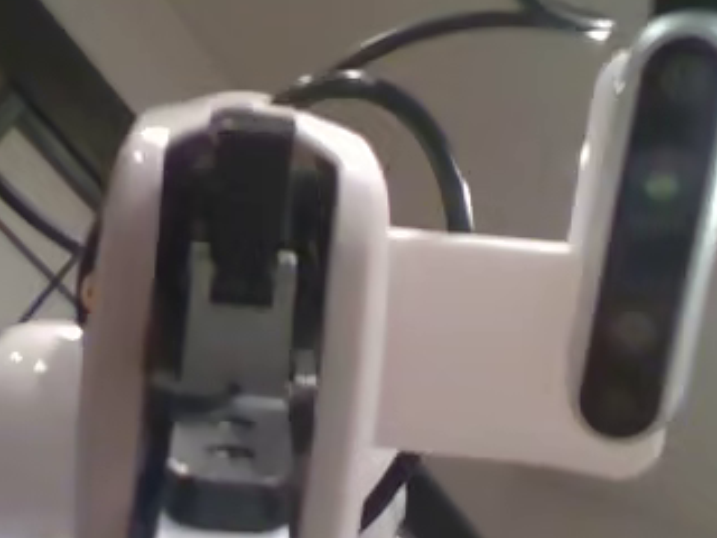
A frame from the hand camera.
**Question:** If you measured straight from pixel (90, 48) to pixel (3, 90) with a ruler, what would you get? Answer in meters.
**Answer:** approx 0.414 m

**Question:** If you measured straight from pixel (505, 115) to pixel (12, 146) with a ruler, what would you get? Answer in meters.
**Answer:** approx 1.623 m

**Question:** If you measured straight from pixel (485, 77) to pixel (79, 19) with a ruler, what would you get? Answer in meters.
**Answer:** approx 1.255 m

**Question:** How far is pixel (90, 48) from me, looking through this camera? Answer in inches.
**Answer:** Looks like 153.7 in.

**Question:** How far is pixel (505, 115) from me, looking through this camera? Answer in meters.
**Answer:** Its depth is about 3.378 m.

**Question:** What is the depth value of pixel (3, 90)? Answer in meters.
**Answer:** It's roughly 4.154 m from the lens.

